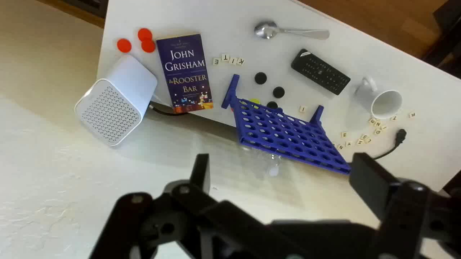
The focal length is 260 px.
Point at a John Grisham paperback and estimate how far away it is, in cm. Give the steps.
Pixel: (180, 49)
Endpoints: (178, 36), (192, 110)
Size in the image = √((192 - 178)² + (110 - 36)²) = 75 px
Real size ≈ 19.0 cm
Distance from the camera = focal length · real size / size in the image = 260 · 19.0 / 75 = 65.9 cm
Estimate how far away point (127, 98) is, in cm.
48.9
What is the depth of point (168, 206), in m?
0.112
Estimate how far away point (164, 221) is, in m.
0.112
